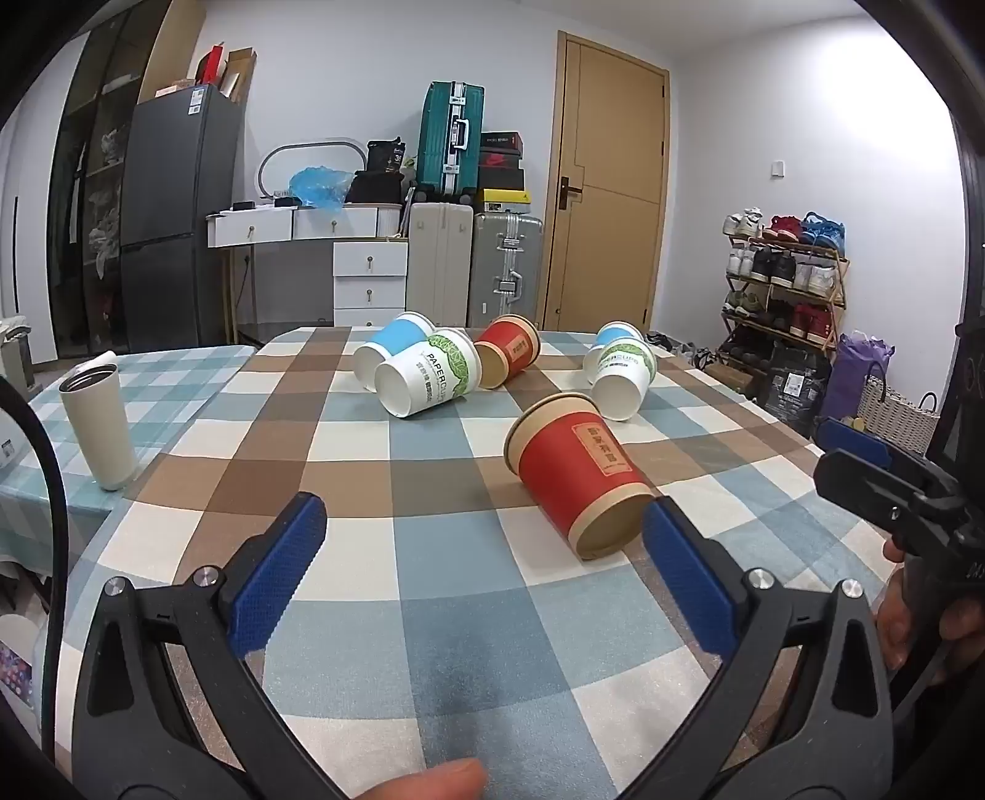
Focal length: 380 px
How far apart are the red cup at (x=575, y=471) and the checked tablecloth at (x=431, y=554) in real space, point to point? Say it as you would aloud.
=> nine centimetres
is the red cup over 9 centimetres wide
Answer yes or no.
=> no
